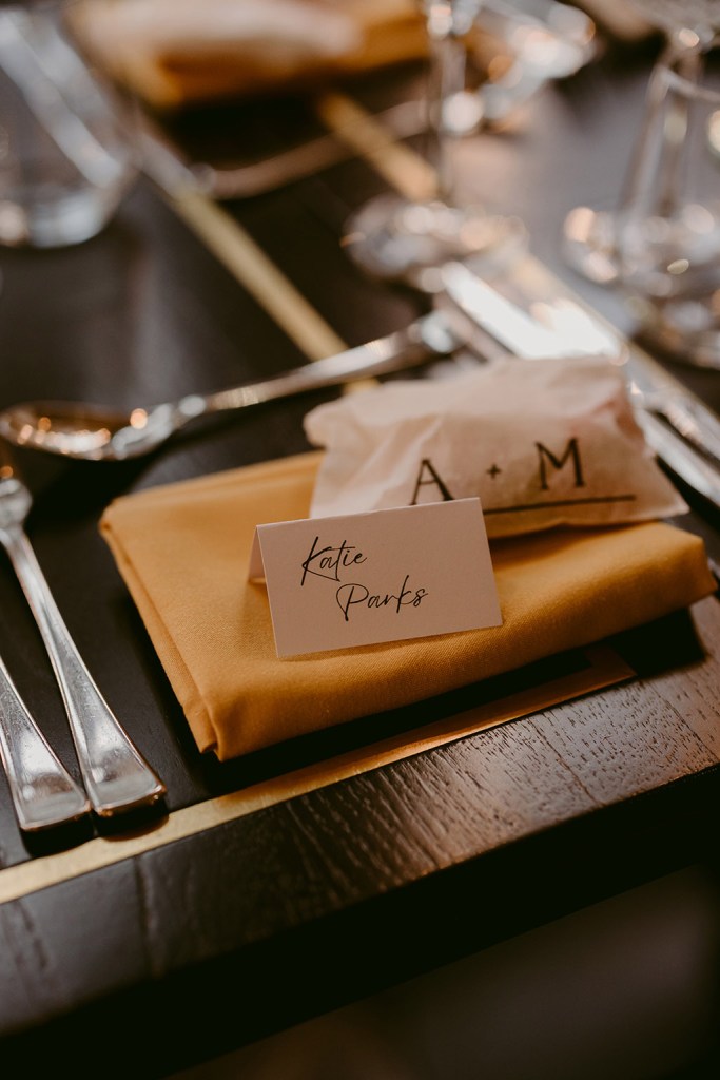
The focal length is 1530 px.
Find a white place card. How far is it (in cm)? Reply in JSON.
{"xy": [375, 577], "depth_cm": 57.3}
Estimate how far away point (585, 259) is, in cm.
84.4
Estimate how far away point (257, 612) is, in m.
0.581
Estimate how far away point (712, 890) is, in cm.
80.9
